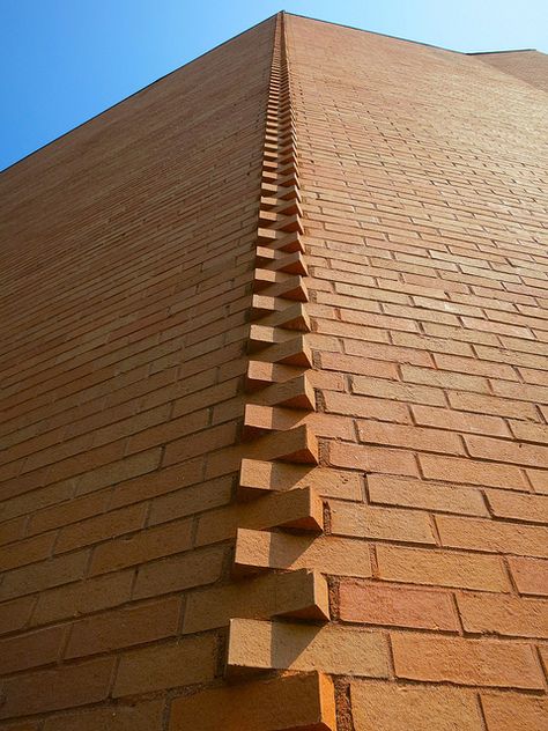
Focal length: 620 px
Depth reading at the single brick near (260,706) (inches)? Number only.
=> 27
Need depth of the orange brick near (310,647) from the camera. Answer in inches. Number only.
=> 28
